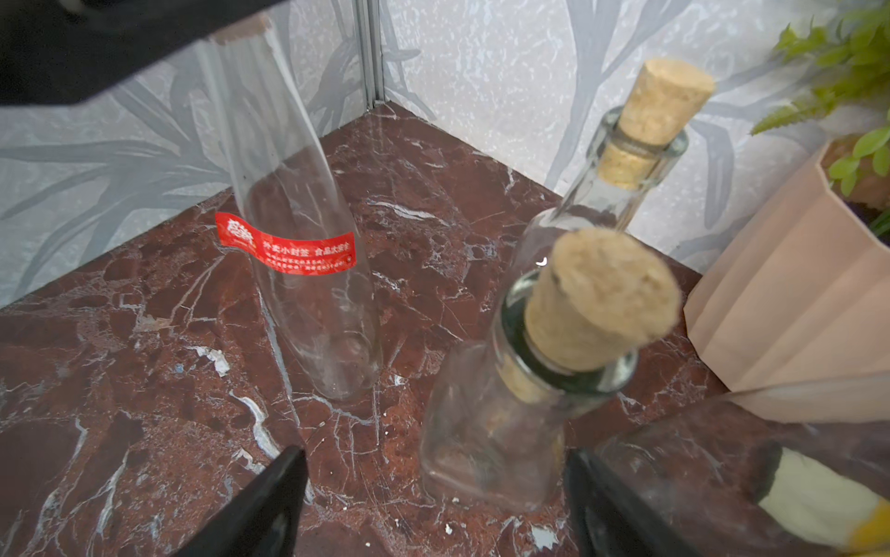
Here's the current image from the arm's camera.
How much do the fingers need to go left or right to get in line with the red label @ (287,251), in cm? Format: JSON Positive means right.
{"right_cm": -8}
